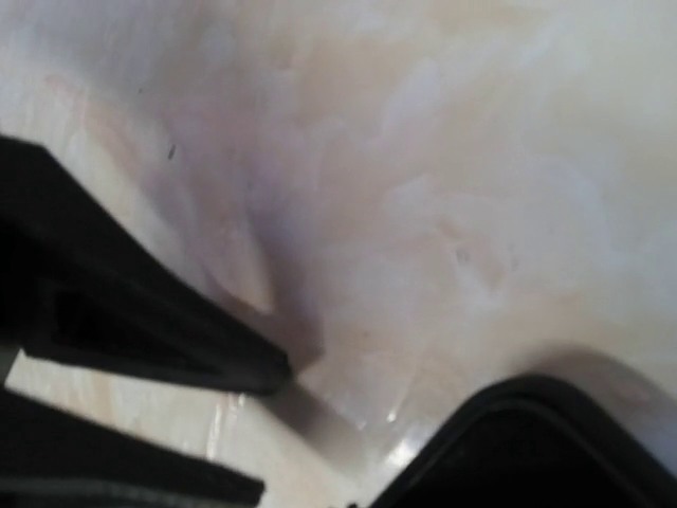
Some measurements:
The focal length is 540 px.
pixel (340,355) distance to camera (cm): 12.2
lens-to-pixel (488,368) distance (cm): 9.9
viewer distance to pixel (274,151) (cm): 13.9
